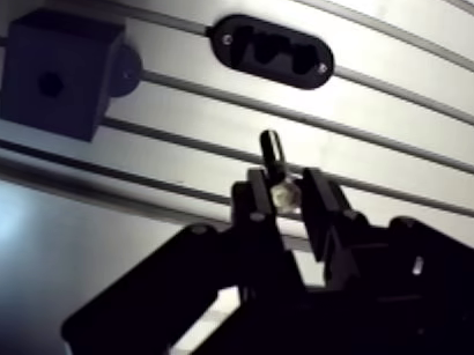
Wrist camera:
[request] The black oval holder at pixel column 275, row 51: how long in m? No need to be exact. Digits only.
[reply] 0.11
[request] Estimate the black oval holder at pixel column 275, row 51's real width, not how big it looks in the image. Answer in m. No need to be exact. Digits only.
[reply] 0.05
[request] How much is the distance from the black oval holder at pixel column 275, row 51 to the block at pixel column 59, row 72 in m? No need to be exact. Digits only.
[reply] 0.17
[request] So how far away from us is the black oval holder at pixel column 275, row 51 in this picture in m? No need to be exact. Digits only.
[reply] 0.34
